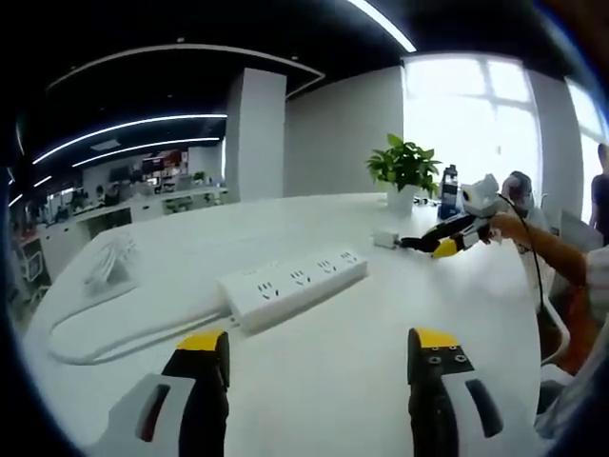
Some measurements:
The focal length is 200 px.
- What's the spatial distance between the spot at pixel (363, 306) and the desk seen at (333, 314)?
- 0.042 m
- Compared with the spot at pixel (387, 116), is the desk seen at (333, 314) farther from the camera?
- Nope
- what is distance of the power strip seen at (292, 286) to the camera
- 0.224 m
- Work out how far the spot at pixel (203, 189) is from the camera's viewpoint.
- 2.363 m
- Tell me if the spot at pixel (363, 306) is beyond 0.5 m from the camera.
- Nope
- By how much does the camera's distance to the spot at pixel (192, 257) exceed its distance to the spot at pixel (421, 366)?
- 0.273 m
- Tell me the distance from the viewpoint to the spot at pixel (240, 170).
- 2.650 m
